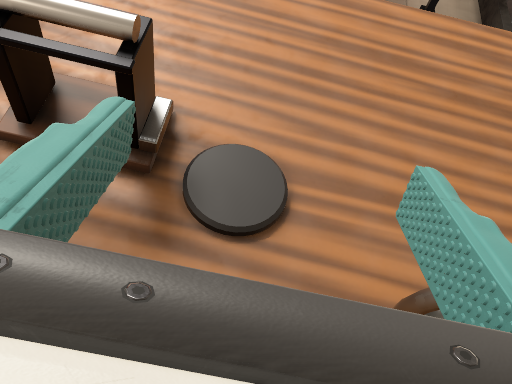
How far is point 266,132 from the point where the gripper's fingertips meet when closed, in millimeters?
332

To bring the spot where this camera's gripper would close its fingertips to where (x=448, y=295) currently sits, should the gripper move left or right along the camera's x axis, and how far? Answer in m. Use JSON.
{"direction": "right", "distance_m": 0.050}

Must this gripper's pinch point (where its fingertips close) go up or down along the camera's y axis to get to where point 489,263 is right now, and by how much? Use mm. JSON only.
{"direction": "down", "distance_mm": 31}

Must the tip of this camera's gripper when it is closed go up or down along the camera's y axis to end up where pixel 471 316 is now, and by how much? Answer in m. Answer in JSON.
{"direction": "down", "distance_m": 0.045}

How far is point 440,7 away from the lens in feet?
6.769

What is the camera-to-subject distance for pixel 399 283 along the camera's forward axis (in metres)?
0.438

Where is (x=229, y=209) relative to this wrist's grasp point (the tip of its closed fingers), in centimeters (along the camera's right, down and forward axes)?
(-3.1, 2.9, 25.4)

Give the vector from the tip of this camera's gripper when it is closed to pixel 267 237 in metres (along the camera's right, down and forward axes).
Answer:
(0.005, 0.055, 0.258)

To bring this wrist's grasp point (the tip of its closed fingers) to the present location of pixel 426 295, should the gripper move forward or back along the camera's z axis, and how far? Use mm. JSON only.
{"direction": "forward", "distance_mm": 83}

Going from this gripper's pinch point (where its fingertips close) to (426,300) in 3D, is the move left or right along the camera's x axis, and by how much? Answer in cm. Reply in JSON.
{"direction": "right", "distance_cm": 9.2}

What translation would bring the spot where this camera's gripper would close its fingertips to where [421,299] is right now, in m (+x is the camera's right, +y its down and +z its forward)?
(0.090, 0.074, 0.086)

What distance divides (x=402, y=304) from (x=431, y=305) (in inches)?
0.85

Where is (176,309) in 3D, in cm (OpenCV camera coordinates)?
(-1.1, 1.7, 6.7)

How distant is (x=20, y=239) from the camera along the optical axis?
0.238ft

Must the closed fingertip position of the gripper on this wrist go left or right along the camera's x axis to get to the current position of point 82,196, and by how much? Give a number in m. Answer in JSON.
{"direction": "left", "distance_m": 0.056}

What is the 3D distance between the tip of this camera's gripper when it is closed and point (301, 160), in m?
0.318

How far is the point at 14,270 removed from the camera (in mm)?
66

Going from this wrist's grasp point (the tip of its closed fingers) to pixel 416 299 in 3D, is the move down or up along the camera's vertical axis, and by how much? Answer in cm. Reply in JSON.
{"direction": "down", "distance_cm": 7.5}
